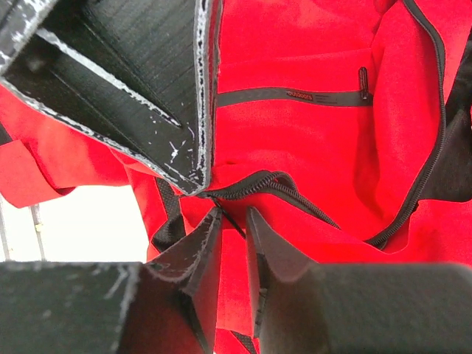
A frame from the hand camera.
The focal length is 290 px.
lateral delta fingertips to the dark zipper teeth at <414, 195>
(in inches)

That's 6.2 in right.

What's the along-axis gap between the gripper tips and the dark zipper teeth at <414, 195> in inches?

The dark zipper teeth at <414, 195> is 2.6 in ahead.

